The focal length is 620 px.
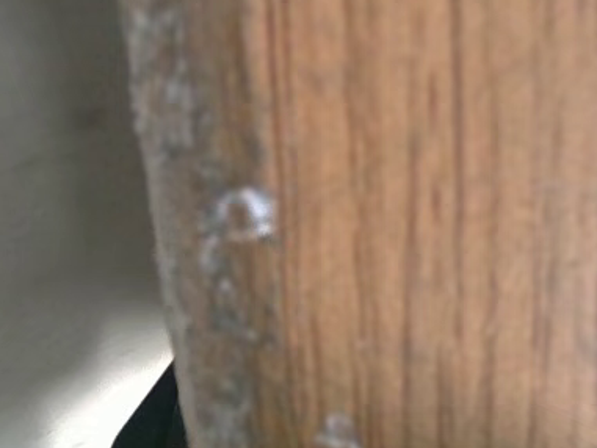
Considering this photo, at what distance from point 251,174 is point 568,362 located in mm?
33

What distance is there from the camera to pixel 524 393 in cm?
5.4

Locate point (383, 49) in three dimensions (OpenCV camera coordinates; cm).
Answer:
(0.7, -1.5, 5.3)

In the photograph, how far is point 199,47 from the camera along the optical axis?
0.054 metres

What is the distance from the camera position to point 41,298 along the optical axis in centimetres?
10.0

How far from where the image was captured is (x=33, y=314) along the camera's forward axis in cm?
9.9

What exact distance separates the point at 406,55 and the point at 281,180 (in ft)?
0.049

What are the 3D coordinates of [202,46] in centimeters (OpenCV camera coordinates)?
(-0.8, -1.5, 5.4)

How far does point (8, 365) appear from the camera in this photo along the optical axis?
0.313ft

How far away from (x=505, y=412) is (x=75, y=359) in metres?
0.078

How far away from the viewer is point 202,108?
0.056 metres

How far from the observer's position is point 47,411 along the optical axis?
0.102 m

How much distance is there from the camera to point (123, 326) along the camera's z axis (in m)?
0.114

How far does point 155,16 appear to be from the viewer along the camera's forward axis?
0.055 meters

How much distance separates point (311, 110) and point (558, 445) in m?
0.037

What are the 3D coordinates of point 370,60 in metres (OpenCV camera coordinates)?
(0.006, -0.014, 0.054)
